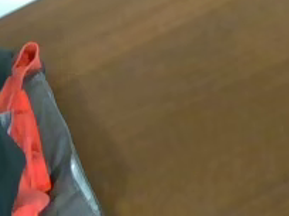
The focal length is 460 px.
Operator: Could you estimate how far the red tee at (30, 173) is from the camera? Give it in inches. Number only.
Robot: 18.5
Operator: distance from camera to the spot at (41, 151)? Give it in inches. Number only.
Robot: 19.8
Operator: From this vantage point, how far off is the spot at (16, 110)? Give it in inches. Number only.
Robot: 20.0
